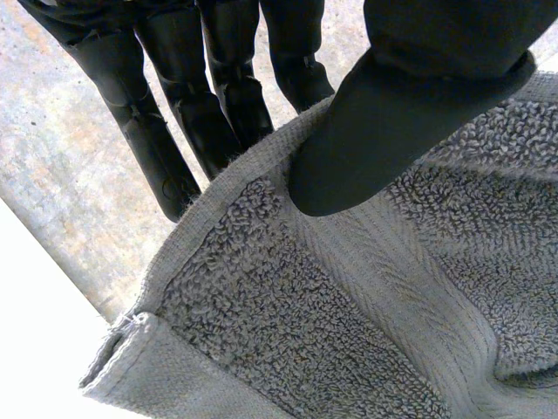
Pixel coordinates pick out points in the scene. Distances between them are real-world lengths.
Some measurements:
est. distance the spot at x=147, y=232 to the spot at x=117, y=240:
6 centimetres
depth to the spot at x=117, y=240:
65 centimetres
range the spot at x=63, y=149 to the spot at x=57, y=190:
8 centimetres
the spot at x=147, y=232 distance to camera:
65 centimetres
